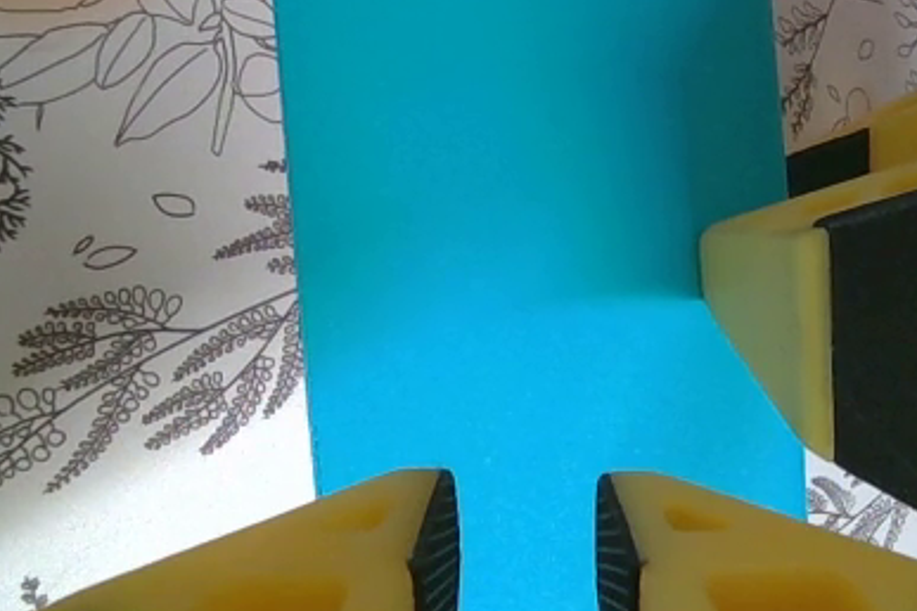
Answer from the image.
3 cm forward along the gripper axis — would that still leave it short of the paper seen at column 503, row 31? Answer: yes
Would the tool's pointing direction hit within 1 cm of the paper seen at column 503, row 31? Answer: no
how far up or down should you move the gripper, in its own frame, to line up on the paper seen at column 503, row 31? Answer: up by 2.7 cm
